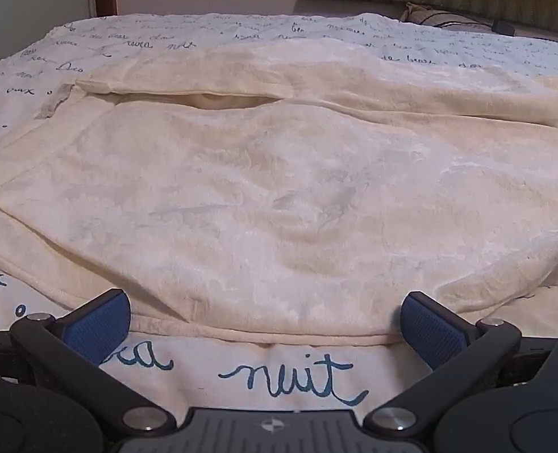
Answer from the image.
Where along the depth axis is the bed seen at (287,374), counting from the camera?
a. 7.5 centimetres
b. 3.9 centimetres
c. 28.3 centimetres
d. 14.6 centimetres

d

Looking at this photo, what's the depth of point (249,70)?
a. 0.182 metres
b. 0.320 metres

b

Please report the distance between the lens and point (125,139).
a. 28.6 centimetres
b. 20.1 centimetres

a

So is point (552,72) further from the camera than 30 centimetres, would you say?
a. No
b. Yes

b

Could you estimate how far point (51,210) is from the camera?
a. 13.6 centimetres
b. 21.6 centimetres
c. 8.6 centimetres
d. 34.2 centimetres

b

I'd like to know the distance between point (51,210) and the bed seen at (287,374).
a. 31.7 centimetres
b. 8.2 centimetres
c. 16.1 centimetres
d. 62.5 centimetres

c

